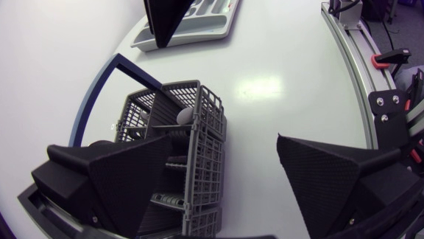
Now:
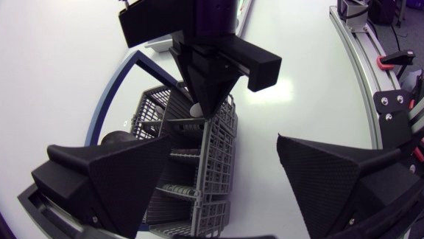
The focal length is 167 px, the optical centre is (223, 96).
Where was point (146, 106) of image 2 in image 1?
[131, 111]
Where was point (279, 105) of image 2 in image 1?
[269, 106]
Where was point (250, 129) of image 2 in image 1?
[240, 133]
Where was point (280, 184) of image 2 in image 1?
[272, 189]
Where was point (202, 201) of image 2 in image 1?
[191, 214]
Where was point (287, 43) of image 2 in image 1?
[277, 41]
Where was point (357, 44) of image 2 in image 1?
[350, 42]
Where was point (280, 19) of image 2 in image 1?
[270, 16]
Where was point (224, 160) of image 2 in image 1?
[213, 168]
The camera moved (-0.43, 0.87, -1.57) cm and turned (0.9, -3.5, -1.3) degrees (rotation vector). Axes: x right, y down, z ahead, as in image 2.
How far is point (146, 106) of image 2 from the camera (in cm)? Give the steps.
In image 1: (131, 111)
Lens distortion: too large to triangulate
Depth by eye ≈ 28.5 cm
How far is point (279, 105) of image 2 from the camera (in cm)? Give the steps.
In image 1: (269, 106)
Lens distortion: small
Corrected for the turn = (269, 106) rotated by (-0.9, 3.5, 1.3) degrees = (280, 110)
Parallax in y = 110 - 105 = 5 px, too small to triangulate
Depth by eye ≈ 30.0 cm
